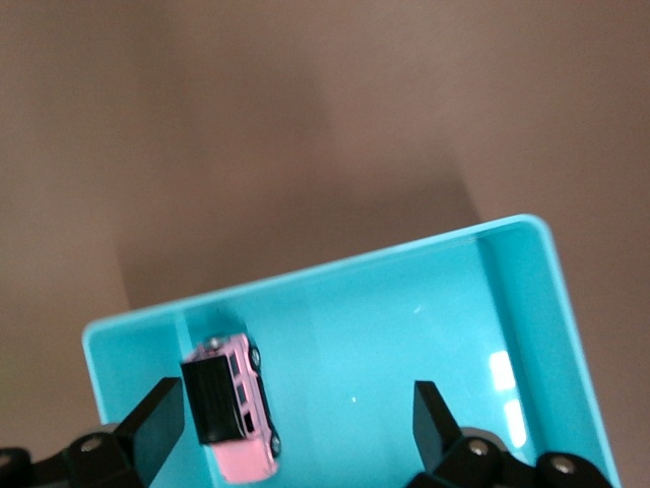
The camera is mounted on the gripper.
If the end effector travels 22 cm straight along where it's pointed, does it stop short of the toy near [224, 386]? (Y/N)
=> N
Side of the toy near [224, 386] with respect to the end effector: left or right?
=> left
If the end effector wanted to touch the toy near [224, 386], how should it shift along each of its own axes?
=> left: 6.9 cm, down: 6.9 cm, forward: 14.1 cm
